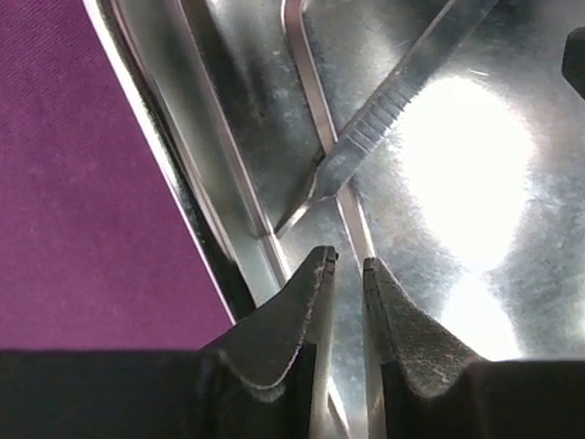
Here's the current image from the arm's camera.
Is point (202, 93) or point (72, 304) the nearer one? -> Point (202, 93).
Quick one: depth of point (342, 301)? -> About 182 mm from the camera.
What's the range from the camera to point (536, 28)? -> Point (536, 28) sits about 145 mm away.
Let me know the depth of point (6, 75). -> The camera is 147 mm from point (6, 75).
